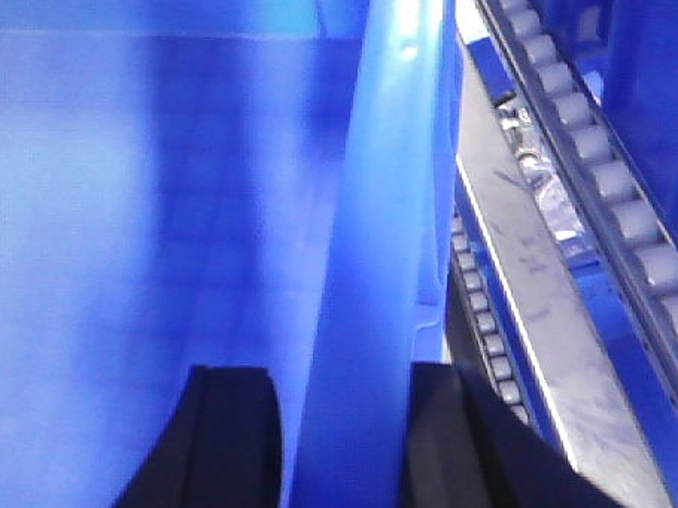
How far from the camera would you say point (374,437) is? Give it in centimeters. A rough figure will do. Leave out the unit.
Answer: 9
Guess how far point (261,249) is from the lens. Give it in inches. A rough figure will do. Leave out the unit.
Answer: 12
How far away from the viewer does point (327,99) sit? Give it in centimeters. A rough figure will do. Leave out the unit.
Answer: 32
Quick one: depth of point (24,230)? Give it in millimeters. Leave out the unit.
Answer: 307
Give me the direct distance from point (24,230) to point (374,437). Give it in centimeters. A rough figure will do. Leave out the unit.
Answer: 25
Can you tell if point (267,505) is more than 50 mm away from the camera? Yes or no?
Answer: Yes
